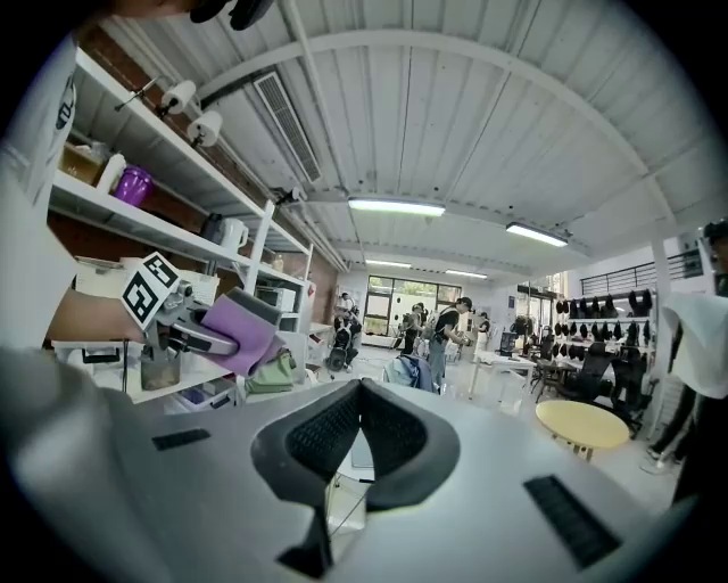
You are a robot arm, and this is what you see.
1. Seen from the camera, which is farther off, the surface at <433, 383> or the surface at <391, 166>?
surface at <391, 166>
2. I'd like to know the distance between the surface at <269, 186> and the surface at <422, 223>. In m, please. Number only.
2.51
3. How far would I have to move to get from the surface at <391, 166> to the surface at <336, 232> in a straight line, in m? Number only.
2.31
4. How far into the scene is the surface at <422, 223>, counting from the camera, in m? Number only.
2.88
5. Find the distance between the surface at <336, 232> and the camera. In m, please. Number only.
3.83
6. The surface at <306, 310> and the surface at <279, 257>: which one is nearer to the camera?
surface at <279, 257>
